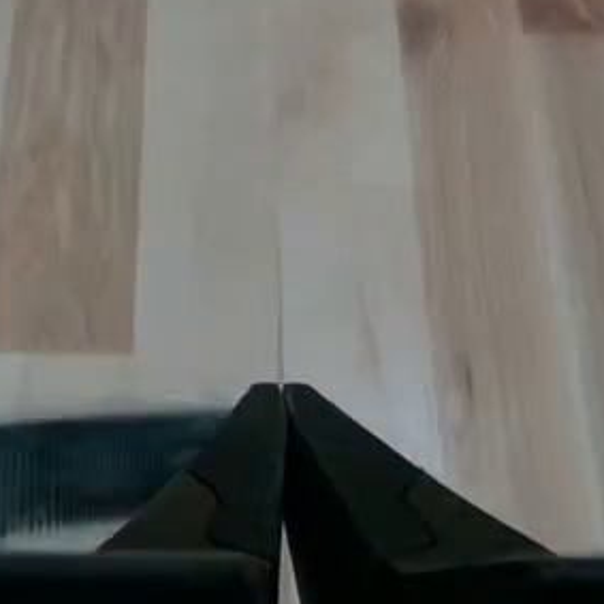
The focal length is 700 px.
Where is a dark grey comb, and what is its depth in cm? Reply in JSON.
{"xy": [41, 474], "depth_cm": 18.8}
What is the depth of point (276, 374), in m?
0.198
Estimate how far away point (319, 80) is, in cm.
23.0
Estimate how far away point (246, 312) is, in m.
0.204
